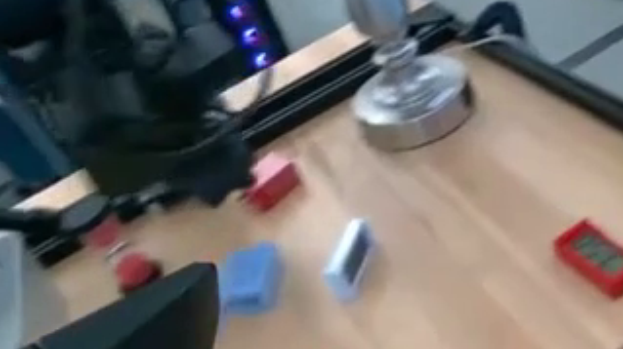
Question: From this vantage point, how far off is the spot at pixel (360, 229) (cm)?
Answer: Looks like 53.4 centimetres.

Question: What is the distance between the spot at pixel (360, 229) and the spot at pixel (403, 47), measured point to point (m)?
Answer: Approximately 0.206 metres.

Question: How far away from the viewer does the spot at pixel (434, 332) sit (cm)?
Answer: That's 46.3 centimetres.

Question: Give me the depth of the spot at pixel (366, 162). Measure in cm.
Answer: About 65.9 centimetres.

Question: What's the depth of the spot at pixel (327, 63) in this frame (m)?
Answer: It's roughly 0.824 metres from the lens.

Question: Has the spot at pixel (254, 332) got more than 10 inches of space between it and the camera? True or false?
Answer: True

